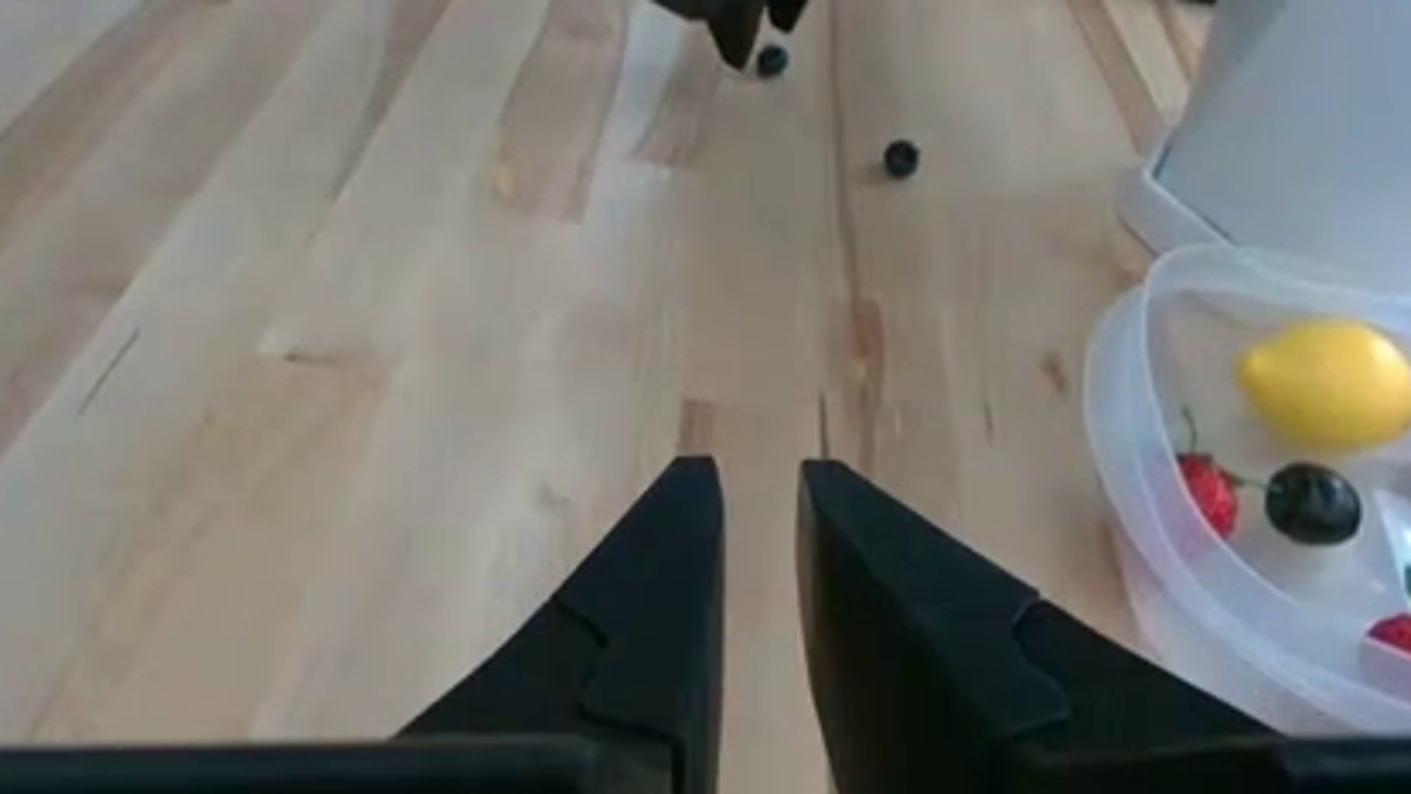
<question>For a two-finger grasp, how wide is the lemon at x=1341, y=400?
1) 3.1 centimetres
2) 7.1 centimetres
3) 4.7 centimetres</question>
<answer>3</answer>
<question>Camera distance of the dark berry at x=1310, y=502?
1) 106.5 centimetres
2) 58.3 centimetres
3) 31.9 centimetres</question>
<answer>3</answer>
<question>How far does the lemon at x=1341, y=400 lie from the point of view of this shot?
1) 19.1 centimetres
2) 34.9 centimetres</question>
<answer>2</answer>
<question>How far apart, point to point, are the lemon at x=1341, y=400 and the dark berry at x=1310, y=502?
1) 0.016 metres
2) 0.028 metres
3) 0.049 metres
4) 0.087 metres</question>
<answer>3</answer>
